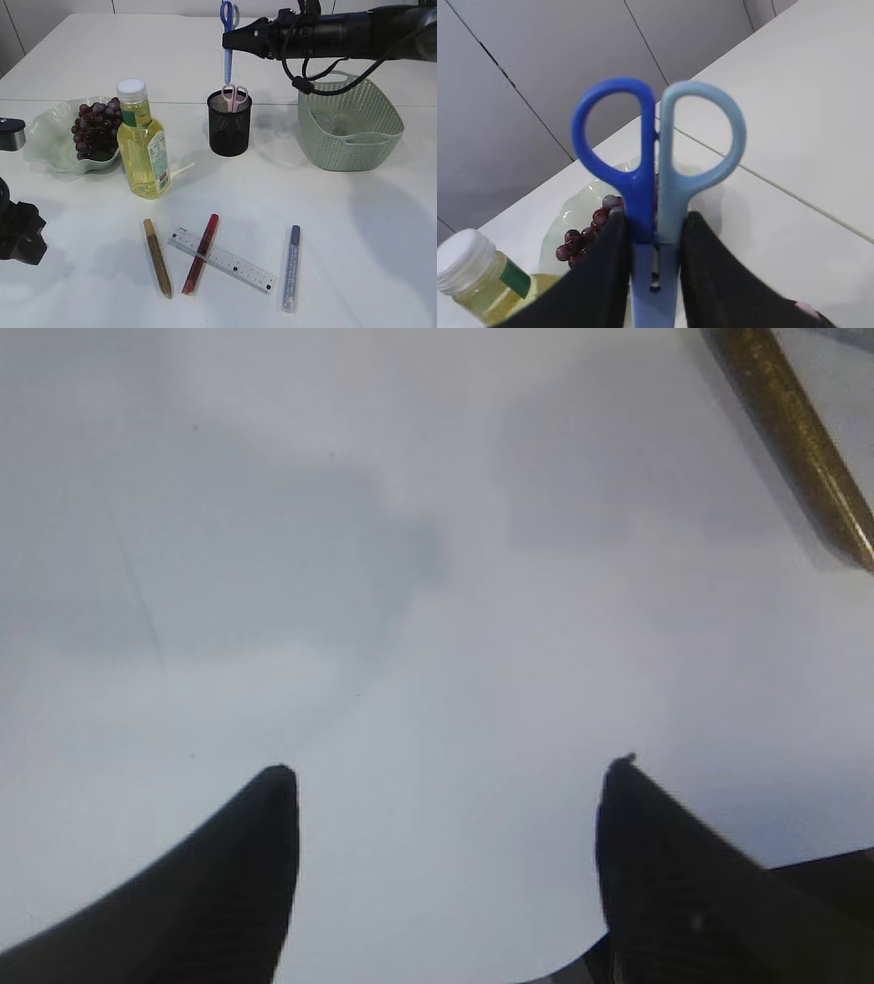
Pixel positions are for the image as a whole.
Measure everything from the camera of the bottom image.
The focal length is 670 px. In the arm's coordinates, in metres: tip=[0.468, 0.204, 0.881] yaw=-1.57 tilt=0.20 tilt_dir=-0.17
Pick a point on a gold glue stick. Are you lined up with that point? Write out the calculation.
Gold glue stick: at (799, 445)
Where the gripper would land: (434, 675)
Gap right in the image ≈ 0.113 m
Gap up in the image ≈ 0.075 m
Image right, in the arm's axes = (cos(yaw), sin(yaw)) = (cos(-1.57), sin(-1.57)) = (0.001, -1.000)
Image up, in the arm's axes = (-sin(yaw), cos(yaw)) = (1.000, 0.001)
Move = gap right * image right + gap up * image up = 0.113 * (0.001, -1.000) + 0.075 * (1.000, 0.001) = (0.075, -0.113) m
New position = tip + move = (0.468, 0.204) + (0.075, -0.113) = (0.543, 0.091) m
Distance to move = sqrt(0.075^2 + (-0.113)^2) = 0.136 m
Lined up (within 0.02 m)? 0.136 >= 0.02, so no
